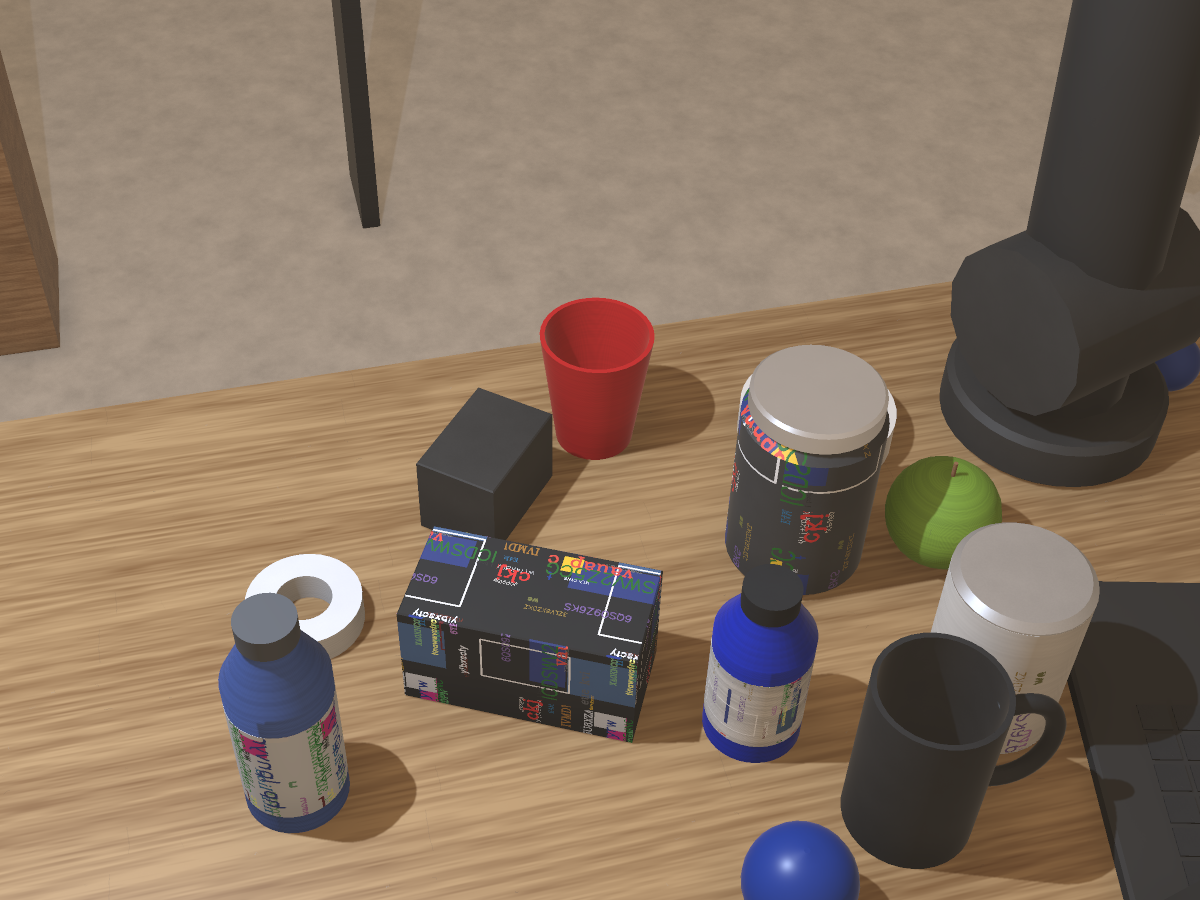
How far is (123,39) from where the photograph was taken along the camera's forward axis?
3109mm

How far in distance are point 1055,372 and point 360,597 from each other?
0.423 m

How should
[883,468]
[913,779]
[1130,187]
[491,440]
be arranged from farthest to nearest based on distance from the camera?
[883,468], [491,440], [1130,187], [913,779]

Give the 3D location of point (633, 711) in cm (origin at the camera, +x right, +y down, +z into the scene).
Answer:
(1.7, 13.6, 81.7)

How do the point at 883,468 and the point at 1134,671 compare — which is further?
the point at 883,468

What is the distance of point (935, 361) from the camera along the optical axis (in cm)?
106.2

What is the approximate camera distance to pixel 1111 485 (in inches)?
38.73

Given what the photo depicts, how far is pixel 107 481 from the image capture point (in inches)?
37.92

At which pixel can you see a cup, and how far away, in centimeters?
(592, 395), 93.8 centimeters

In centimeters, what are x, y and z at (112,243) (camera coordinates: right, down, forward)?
(-82.5, -34.9, 265.0)

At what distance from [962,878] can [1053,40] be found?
2.738 m

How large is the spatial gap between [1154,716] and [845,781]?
17.9 cm

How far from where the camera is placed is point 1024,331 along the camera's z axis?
0.928 m

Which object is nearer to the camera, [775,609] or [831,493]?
[775,609]

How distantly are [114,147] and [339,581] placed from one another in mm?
2185

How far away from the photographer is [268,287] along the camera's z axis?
8.459ft

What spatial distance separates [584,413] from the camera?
3.124ft

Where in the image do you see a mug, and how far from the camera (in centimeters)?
[920, 779], 73.5 centimeters

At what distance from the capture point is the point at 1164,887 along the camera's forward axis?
772 mm
